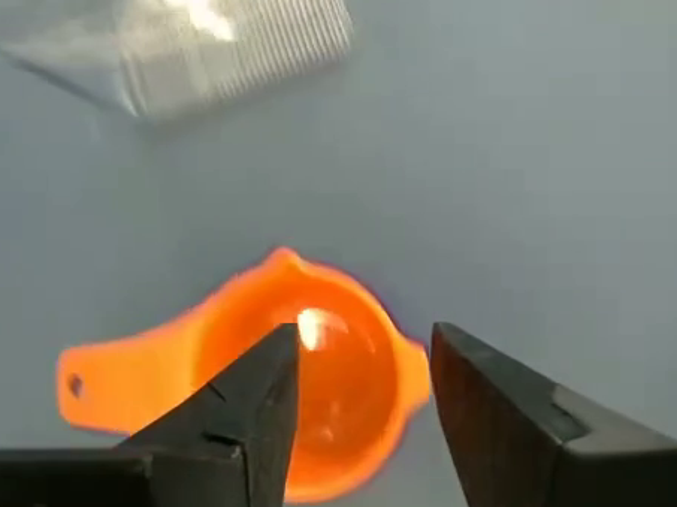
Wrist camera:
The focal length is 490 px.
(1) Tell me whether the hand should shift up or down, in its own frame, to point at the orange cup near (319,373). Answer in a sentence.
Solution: In the gripper frame, pointing straight at the orange cup near (319,373) requires the gripper to move down.
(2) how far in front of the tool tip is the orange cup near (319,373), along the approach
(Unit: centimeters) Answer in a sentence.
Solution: Counting only the direction the gripper points, the orange cup near (319,373) is ahead of the jaw tips by 6.1 cm.
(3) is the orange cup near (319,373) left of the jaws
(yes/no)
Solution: Yes.
